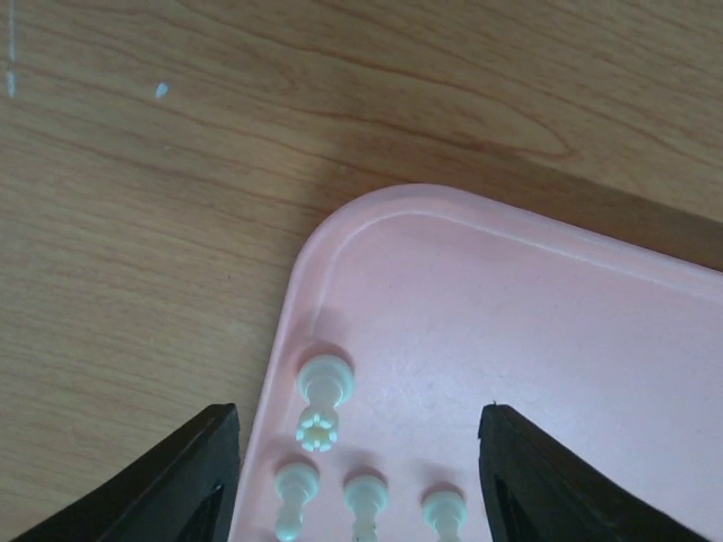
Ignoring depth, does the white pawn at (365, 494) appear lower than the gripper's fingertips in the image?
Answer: Yes
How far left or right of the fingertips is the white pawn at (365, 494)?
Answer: 2 mm to the right
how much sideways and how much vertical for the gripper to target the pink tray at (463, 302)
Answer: 30 mm to the right and 9 mm up
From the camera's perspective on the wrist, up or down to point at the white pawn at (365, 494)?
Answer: Down
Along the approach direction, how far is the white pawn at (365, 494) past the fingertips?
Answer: 34 mm
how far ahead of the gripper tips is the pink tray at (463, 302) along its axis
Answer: 42 mm
